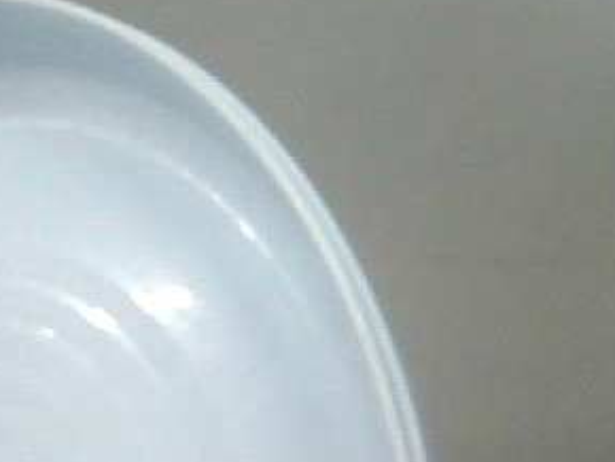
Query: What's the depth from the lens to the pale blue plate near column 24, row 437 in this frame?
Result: 159 mm, roughly.
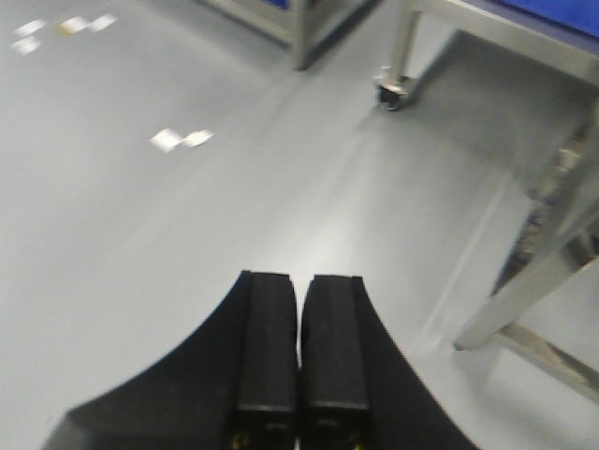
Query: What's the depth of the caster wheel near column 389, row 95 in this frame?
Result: 1312 mm, roughly.
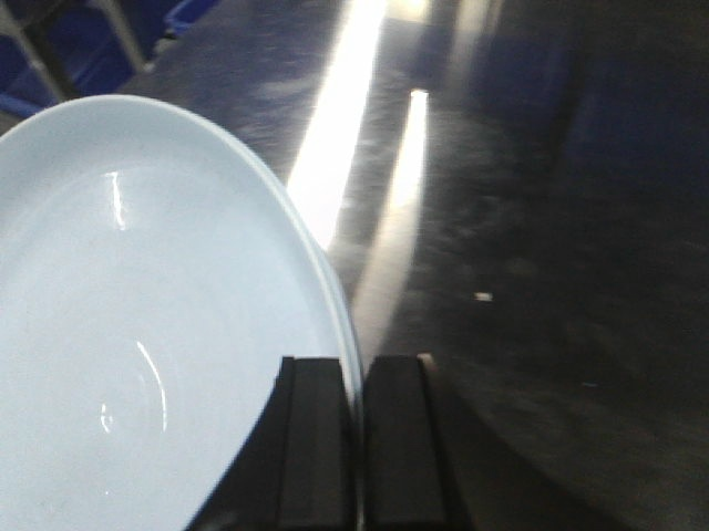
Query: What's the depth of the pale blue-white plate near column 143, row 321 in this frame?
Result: 170 mm, roughly.
